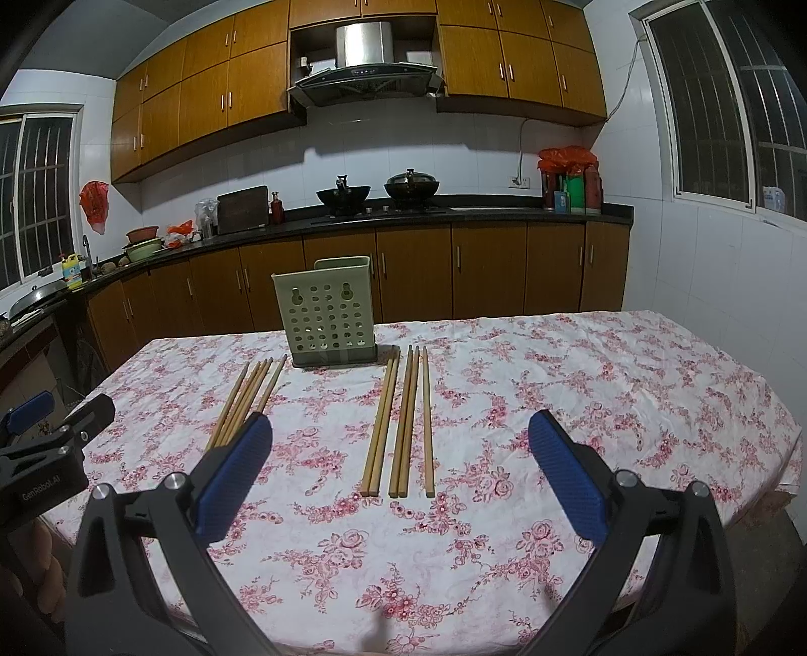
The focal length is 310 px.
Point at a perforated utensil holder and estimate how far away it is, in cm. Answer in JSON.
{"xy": [326, 304], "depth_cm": 40.3}
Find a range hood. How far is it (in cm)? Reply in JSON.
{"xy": [368, 71], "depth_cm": 122.6}
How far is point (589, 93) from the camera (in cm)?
127.7
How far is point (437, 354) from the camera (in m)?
0.455
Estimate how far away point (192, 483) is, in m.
0.065
